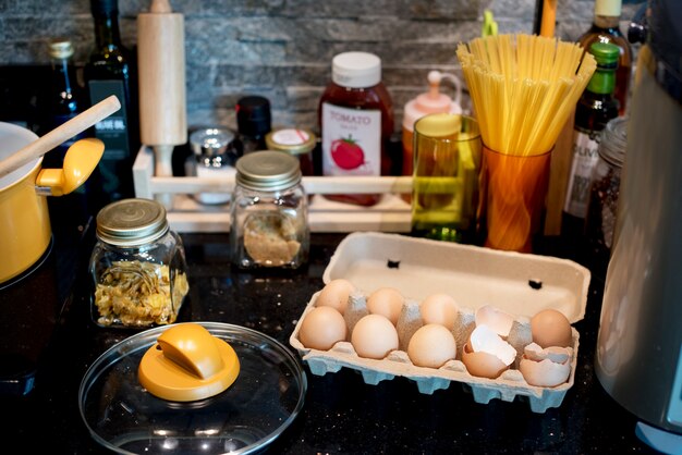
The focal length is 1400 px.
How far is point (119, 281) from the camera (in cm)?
132.9
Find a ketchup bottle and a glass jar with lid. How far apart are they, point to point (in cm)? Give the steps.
Ketchup bottle: pixel (356, 122), depth ≈ 149.2 cm
Glass jar with lid: pixel (606, 189), depth ≈ 140.5 cm
Gap across the image ≈ 26.0 cm
Depth gap = 149.2 − 140.5 = 8.7 cm
Straight-line distance = √(gap across the image² + depth gap²) = √(26.0² + 8.7²) = 27.4 cm
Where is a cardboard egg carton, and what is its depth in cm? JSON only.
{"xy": [469, 293], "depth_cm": 141.4}
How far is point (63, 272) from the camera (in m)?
1.36
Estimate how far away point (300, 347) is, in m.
1.26
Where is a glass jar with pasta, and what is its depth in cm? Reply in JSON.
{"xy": [136, 267], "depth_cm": 132.0}
